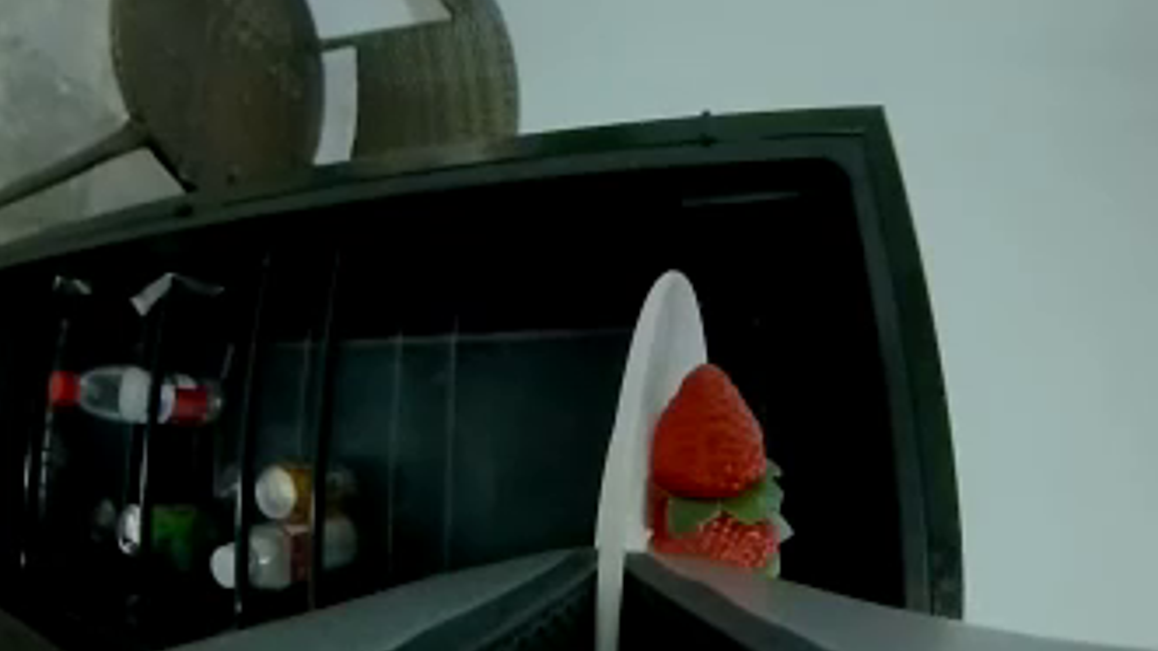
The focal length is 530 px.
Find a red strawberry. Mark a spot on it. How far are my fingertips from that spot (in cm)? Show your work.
Where the fingertips would meet: at (637, 541), depth ≈ 11.0 cm
Red strawberry: at (711, 435), depth ≈ 13.5 cm
Ahead = object depth - fingertip depth = 13.5 - 11.0 = 2.5 cm
Right of the fingertips ≈ 2.1 cm
Down from the fingertips ≈ -1.8 cm
Total distance = sqrt(ahead^2 + right^2 + down^2) = sqrt(2.5^2 + 2.1^2 + (-1.8)^2) = 3.7 cm
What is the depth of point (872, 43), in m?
0.88
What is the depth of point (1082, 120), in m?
0.83
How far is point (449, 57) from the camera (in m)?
0.80
